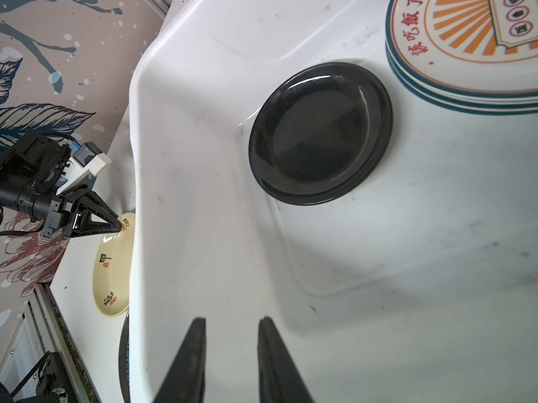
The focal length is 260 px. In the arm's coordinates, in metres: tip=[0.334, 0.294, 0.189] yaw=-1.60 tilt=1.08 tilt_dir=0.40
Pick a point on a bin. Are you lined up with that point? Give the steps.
Bin: pixel (202, 153)
Going straight down, the gripper lands at: (356, 323)
Error right in the image ≈ -0.118 m
Error up in the image ≈ 0.165 m
Image right, in the arm's axes = (cos(yaw), sin(yaw)) = (cos(-1.60), sin(-1.60)) = (-0.029, -1.000)
Image up, in the arm's axes = (-sin(yaw), cos(yaw)) = (1.000, -0.029)
Move = error right × image right + error up × image up = -0.118 × (-0.029, -1.000) + 0.165 × (1.000, -0.029) = (0.168, 0.113) m
Goal = tip + move = (0.334, 0.294) + (0.168, 0.113) = (0.502, 0.407) m
Length of the move = √(0.168² + 0.113²) = 0.202 m
Lined up (within 0.02 m)? 0.202 ≥ 0.02, so no
